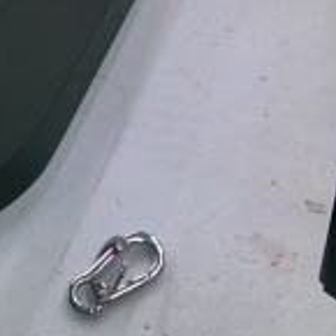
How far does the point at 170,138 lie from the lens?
0.276 metres

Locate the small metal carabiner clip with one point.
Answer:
[117,272]

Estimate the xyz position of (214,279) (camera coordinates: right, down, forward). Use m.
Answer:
(0.018, 0.048, 0.230)

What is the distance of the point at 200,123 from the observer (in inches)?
11.07

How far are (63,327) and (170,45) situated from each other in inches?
7.24

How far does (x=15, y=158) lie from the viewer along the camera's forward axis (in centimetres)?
23.2

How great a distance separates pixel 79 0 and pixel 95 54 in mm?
73

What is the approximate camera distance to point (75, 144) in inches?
10.71

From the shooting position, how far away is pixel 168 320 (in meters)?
0.218

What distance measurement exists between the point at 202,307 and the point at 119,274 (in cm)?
3.8

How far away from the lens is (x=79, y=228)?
24.3 cm

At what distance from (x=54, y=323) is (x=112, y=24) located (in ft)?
0.602

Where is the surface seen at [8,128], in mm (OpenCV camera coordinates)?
(-91, -23, 276)

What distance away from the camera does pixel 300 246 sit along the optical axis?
24.1 centimetres

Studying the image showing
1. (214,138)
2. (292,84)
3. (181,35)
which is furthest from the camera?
(181,35)

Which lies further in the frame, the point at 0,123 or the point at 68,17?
the point at 68,17

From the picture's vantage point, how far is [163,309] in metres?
0.221

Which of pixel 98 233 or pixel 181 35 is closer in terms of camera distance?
pixel 98 233
